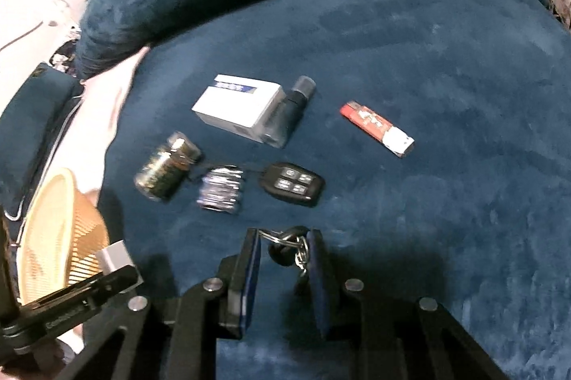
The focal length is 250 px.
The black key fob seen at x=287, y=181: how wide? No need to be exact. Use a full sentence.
For the black key fob seen at x=287, y=181, the width is 3 cm.
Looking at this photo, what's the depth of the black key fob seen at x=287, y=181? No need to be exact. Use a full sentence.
The camera is separated from the black key fob seen at x=287, y=181 by 23 cm.
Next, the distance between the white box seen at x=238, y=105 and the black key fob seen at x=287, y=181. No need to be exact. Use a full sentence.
The estimated distance from the black key fob seen at x=287, y=181 to the white box seen at x=238, y=105 is 11 cm.
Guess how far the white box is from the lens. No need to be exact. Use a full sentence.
Looking through the camera, the white box is about 27 cm away.
